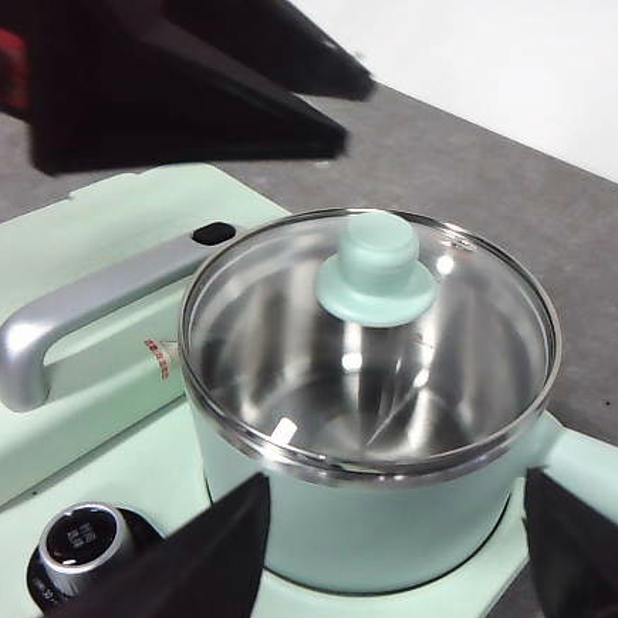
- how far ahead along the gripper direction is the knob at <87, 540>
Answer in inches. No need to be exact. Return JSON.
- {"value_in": 4}
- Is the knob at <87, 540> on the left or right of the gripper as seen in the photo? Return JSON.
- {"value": "left"}
